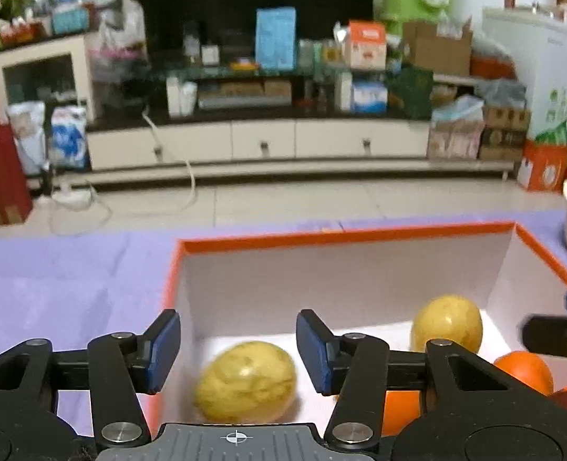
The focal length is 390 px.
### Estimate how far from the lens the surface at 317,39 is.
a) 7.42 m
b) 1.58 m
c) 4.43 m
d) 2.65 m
b

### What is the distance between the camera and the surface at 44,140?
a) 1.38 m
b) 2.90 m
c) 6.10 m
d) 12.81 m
a

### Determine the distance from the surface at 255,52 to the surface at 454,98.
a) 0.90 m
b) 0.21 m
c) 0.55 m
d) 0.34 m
a

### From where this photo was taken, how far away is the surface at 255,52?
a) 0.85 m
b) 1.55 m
b

